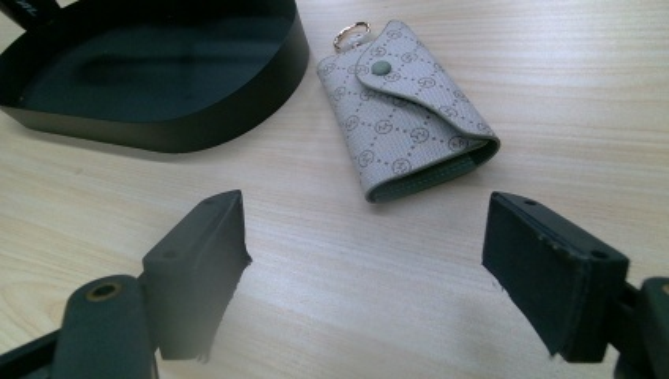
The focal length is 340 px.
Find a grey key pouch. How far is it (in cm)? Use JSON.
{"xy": [406, 111], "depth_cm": 16.8}
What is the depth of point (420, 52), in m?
0.186
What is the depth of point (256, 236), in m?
0.176
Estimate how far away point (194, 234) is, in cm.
7.4
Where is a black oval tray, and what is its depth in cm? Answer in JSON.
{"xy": [196, 130], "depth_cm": 20.5}
